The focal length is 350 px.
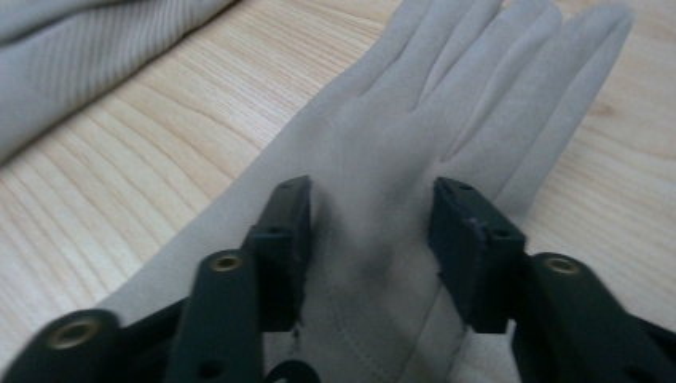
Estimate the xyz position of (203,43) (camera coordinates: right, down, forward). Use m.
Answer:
(-0.061, -0.067, 0.157)

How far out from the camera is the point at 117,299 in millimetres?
85

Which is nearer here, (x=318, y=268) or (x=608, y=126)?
(x=318, y=268)

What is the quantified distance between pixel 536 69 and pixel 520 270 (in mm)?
95

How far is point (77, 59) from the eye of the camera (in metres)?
0.140

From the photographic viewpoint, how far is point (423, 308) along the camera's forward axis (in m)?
0.088

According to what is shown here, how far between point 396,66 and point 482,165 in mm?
64

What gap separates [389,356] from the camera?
84 mm

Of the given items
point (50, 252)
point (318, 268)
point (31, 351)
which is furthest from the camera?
point (50, 252)

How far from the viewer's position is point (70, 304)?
4.14 inches

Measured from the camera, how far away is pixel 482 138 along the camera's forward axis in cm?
11.5

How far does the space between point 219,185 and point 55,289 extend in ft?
0.193

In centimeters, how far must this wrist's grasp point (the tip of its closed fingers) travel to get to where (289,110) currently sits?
5.2

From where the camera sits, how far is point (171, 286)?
8.7cm

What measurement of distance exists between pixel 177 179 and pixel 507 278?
110 millimetres

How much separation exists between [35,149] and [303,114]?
0.105 m

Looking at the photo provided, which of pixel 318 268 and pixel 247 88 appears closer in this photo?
pixel 318 268

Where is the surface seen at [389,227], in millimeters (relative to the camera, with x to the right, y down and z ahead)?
(15, 10, 97)

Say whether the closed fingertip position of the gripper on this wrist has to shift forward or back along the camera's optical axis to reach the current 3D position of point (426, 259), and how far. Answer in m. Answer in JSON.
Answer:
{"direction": "back", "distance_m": 0.019}

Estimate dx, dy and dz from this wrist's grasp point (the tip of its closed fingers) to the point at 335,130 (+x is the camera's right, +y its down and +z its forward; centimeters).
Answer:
(-0.9, -2.8, 1.1)

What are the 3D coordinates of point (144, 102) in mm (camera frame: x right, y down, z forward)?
(-79, -36, 142)

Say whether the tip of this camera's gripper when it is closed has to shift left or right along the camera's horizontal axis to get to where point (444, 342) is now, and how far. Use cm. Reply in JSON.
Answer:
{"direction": "right", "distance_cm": 1.7}

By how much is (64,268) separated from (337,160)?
0.310 ft

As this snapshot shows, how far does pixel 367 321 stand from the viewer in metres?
0.086

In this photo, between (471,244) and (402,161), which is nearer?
(471,244)

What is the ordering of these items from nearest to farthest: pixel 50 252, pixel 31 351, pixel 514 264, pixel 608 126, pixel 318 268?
1. pixel 31 351
2. pixel 514 264
3. pixel 318 268
4. pixel 50 252
5. pixel 608 126

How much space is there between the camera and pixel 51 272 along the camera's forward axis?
11.0cm
